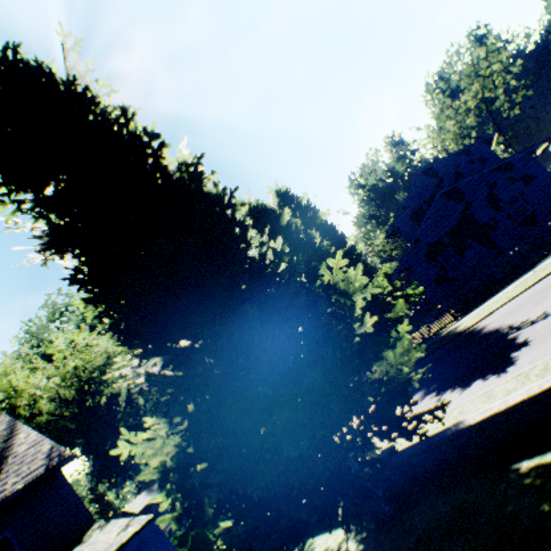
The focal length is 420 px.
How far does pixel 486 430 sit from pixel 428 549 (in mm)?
2417

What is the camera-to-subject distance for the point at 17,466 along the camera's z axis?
15.9 meters

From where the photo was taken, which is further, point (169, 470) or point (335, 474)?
point (335, 474)

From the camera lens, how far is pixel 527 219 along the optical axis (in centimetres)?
2521

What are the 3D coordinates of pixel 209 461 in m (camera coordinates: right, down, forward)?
(-1.28, 3.68, 8.47)

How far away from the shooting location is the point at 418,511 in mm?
8643

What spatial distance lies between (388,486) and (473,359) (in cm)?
692

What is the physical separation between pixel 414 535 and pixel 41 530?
499 inches

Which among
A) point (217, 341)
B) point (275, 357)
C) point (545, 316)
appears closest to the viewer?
point (217, 341)

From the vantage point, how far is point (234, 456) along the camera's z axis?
8.72 m

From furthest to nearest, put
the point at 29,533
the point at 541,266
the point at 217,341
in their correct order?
the point at 541,266 > the point at 29,533 > the point at 217,341

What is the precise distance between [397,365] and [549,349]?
4.01 metres

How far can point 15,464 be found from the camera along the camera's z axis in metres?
16.1

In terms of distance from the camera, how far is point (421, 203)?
37.2 meters

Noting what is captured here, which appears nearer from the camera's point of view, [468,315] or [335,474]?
[335,474]

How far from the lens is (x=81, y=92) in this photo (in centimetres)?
1179

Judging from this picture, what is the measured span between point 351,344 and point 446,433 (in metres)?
2.95

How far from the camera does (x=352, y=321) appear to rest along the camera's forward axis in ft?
26.6

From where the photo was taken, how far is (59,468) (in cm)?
1535

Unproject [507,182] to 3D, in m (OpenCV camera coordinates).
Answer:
(14.38, -5.71, 25.46)

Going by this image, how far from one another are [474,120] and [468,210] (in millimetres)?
43954

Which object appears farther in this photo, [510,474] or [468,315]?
[468,315]

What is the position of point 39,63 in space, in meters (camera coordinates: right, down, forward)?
(-5.84, -5.28, 10.90)
